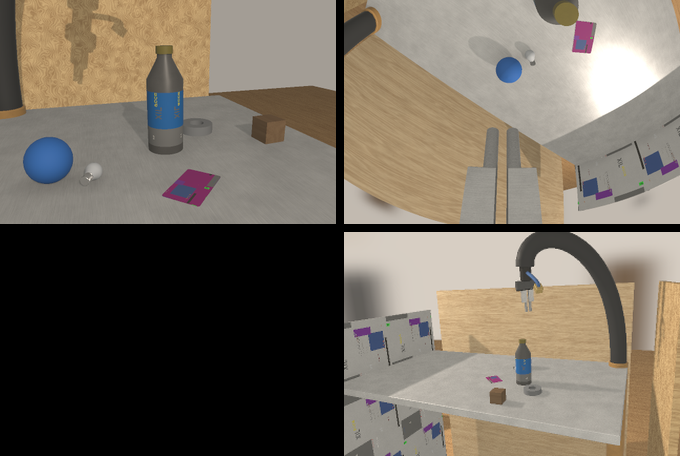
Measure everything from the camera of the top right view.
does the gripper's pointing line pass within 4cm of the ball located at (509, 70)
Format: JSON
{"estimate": false}
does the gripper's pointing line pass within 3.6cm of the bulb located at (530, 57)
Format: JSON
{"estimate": false}
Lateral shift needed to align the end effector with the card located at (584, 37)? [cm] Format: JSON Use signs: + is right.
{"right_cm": 20}
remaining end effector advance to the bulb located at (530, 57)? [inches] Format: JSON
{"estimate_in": 11}
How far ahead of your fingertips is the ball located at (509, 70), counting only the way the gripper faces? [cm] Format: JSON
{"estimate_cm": 24}
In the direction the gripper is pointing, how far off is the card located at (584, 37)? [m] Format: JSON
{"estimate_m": 0.27}
